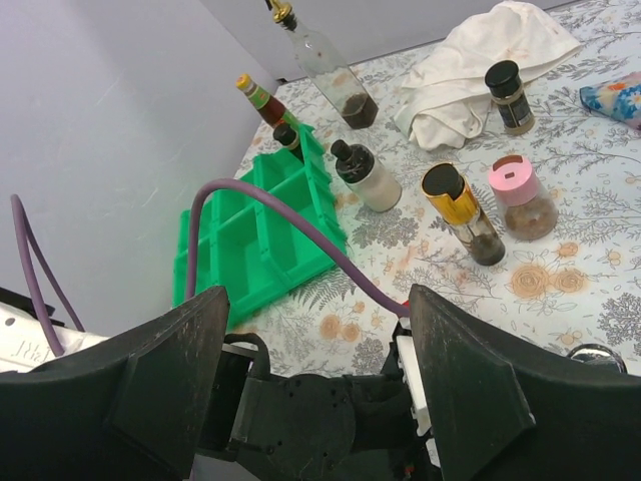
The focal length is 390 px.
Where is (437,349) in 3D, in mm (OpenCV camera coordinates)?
(34, 31, 115)

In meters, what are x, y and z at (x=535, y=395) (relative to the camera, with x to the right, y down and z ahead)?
(0.035, 0.024, 0.063)

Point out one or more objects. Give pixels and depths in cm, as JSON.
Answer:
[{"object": "pink-capped jar", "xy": [523, 195], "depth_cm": 42.6}]

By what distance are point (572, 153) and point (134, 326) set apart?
90.3 centimetres

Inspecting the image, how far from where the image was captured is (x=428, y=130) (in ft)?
2.013

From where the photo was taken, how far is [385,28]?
0.819m

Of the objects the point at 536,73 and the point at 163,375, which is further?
the point at 536,73

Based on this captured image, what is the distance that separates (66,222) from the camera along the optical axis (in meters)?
0.782

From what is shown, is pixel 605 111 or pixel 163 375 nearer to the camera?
pixel 163 375

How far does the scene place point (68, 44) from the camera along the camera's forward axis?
75.8 centimetres

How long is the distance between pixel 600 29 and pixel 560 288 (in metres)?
0.400

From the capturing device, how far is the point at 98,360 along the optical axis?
0.078 m

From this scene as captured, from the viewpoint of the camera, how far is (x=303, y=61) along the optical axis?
0.664 metres

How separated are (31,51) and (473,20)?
2.565ft

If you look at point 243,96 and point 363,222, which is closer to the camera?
point 363,222

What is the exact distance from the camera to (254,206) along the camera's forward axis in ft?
2.391

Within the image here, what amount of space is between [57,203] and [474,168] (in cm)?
77.1

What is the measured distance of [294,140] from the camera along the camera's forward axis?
0.764 meters
